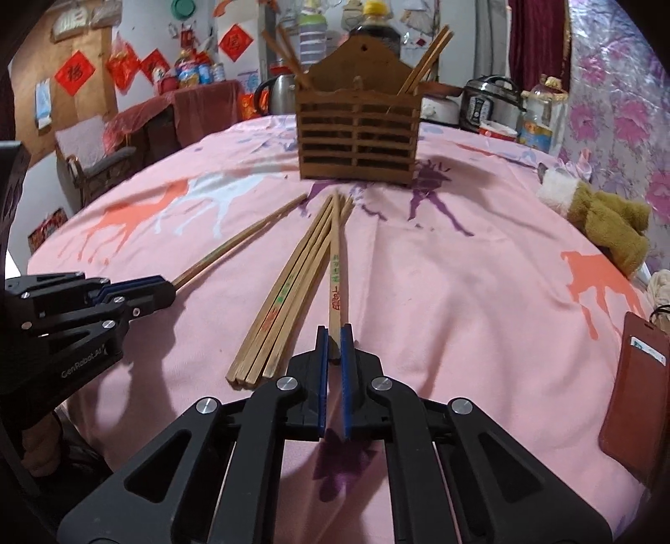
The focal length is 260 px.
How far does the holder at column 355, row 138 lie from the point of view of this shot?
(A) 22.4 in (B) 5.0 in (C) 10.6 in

(C) 10.6 in

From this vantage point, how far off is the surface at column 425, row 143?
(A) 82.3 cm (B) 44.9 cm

(B) 44.9 cm

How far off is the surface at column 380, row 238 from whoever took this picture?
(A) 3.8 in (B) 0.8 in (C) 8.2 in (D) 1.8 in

(C) 8.2 in

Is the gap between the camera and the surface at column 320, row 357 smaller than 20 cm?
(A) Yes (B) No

(A) Yes

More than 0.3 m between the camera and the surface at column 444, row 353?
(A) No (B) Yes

(A) No

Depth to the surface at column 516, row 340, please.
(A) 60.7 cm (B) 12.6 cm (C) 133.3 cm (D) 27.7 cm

(B) 12.6 cm

